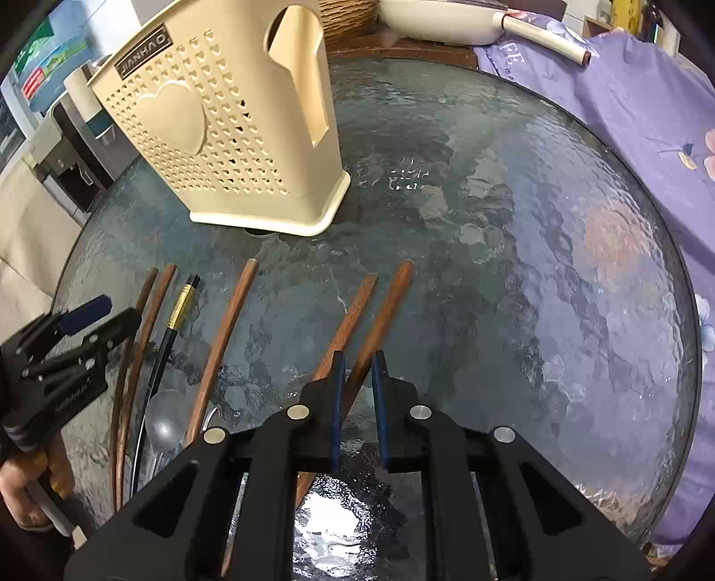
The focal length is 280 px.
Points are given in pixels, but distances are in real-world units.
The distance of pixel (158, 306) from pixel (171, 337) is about 1.3 in.
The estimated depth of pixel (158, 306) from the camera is 6.4 in.
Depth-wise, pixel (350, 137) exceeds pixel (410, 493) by 4.8 in.
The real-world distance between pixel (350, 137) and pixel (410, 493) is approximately 10.4 in.
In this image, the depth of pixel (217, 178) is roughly 5.6 in.
